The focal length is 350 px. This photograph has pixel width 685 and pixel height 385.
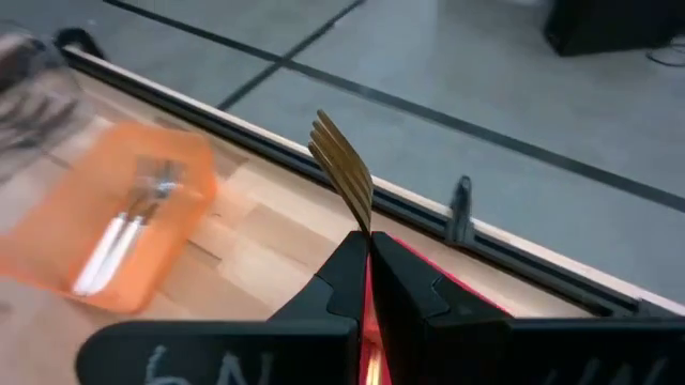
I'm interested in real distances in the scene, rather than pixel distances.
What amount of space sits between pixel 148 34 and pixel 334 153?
3068mm

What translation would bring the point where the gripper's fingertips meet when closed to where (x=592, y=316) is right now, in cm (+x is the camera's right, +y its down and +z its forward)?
(20.5, 8.9, 18.4)

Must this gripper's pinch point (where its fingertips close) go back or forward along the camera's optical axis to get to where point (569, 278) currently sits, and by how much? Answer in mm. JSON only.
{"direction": "forward", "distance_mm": 197}

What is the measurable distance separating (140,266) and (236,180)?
14.6 centimetres

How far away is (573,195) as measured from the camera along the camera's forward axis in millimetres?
1423

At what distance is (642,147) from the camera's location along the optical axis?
1.548 m

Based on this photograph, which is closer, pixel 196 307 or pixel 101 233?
pixel 196 307

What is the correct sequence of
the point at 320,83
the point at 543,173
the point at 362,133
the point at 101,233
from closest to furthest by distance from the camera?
1. the point at 101,233
2. the point at 543,173
3. the point at 362,133
4. the point at 320,83

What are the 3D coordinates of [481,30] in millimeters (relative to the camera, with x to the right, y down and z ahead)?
(915, -1046, 2245)

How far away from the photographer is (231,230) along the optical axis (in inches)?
14.92

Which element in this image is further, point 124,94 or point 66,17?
point 66,17

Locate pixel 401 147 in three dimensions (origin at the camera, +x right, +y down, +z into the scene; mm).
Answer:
(294, -211, 1669)

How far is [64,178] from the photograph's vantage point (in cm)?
35.6

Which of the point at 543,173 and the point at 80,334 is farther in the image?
the point at 543,173

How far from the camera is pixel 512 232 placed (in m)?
1.338

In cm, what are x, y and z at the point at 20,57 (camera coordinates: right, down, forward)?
(-47.5, -19.9, 51.0)

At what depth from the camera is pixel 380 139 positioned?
1712mm

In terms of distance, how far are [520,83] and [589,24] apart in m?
0.413

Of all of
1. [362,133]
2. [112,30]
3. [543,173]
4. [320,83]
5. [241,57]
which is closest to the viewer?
[543,173]

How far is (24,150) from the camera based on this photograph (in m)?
0.476

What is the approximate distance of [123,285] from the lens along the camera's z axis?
0.306 m

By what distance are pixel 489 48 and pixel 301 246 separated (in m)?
2.208

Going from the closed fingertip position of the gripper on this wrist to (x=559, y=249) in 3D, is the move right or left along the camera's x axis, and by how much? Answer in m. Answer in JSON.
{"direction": "right", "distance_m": 0.803}

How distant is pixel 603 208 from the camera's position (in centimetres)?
137.6

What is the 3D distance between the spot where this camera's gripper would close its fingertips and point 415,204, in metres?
0.267

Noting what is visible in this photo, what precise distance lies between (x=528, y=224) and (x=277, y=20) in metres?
2.205

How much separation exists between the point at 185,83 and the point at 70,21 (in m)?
1.569
